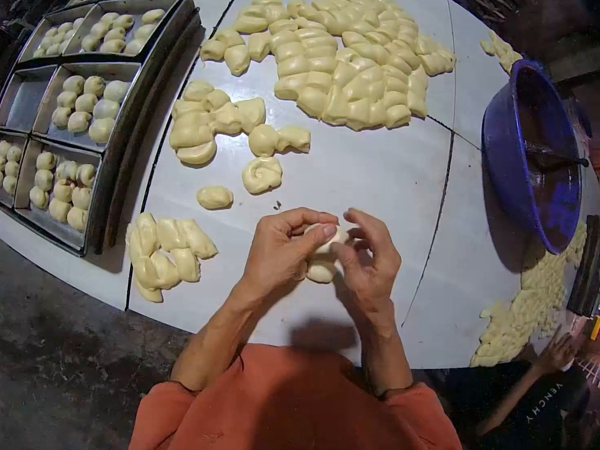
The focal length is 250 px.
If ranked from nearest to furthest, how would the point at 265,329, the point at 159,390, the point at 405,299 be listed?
1. the point at 159,390
2. the point at 265,329
3. the point at 405,299

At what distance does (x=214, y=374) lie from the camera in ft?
0.924

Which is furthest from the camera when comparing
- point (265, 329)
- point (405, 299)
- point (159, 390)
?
point (405, 299)

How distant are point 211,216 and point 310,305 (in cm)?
21.1

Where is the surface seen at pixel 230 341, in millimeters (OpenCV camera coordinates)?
(-88, 151, 291)

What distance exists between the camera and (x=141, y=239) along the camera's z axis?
12.90 inches

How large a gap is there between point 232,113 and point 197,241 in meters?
0.197

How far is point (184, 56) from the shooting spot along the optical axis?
329mm

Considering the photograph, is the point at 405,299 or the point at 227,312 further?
the point at 405,299

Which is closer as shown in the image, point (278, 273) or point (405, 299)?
point (278, 273)

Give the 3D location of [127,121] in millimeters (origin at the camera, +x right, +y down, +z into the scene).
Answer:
(-233, -146, 261)

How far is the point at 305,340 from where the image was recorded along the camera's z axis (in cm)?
38.8

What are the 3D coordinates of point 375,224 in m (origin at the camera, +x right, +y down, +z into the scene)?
(0.086, -0.001, 0.276)

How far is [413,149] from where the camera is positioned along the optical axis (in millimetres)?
406

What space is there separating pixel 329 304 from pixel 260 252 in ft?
0.599

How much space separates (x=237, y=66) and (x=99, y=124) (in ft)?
0.766

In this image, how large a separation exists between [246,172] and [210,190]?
5.9 cm

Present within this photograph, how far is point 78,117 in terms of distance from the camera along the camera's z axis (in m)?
0.248

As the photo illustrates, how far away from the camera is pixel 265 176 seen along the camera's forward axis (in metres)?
0.355

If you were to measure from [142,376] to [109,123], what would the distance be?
67.6cm

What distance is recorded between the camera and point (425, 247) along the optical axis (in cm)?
41.6

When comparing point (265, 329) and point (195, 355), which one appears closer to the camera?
point (195, 355)

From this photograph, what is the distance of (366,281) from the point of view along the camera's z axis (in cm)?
28.4
